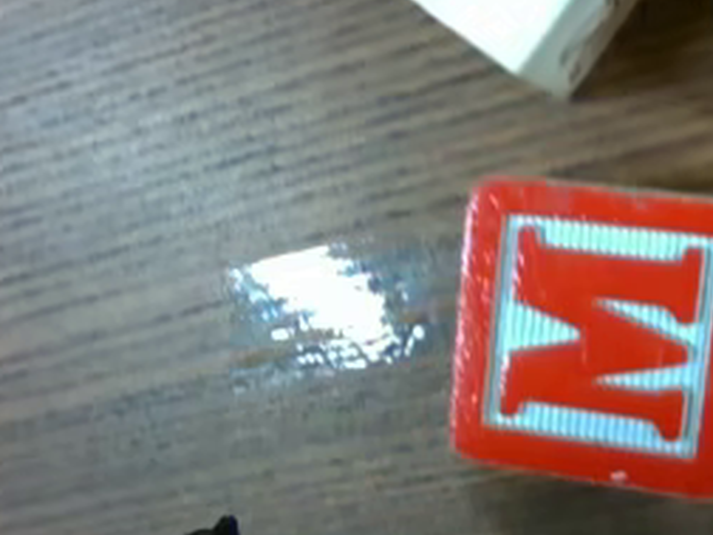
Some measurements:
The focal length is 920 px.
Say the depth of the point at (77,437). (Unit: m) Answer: ~0.156m.
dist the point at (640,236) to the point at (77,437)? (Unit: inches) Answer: ~4.0in.
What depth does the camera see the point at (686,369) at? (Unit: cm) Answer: ~8.8cm.
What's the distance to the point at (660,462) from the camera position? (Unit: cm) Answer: ~8.9cm.
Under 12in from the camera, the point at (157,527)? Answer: Yes.
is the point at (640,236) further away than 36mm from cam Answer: Yes.
